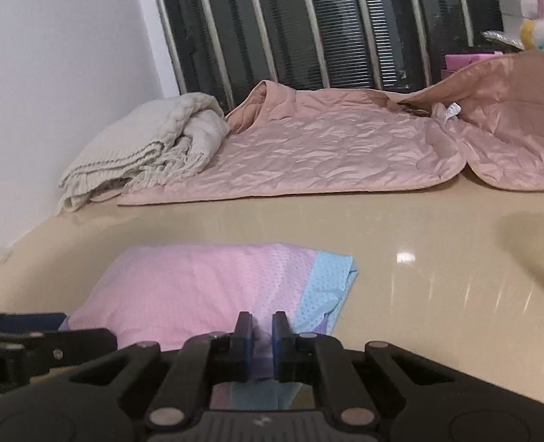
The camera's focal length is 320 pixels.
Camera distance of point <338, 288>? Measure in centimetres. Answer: around 18.0 cm
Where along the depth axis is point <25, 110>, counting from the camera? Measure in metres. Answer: around 0.509 m
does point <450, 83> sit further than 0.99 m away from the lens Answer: nope
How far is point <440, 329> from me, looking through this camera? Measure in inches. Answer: around 5.9 in
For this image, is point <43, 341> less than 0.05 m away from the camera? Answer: nope
